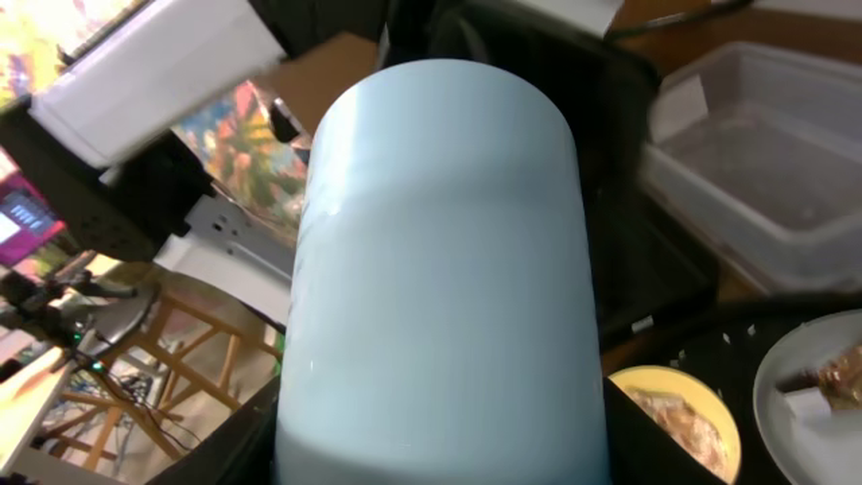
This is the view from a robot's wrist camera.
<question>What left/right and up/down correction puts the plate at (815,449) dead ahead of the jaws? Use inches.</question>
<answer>11.6 inches right, 8.2 inches down</answer>
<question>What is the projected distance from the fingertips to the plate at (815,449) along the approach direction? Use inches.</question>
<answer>6.5 inches</answer>
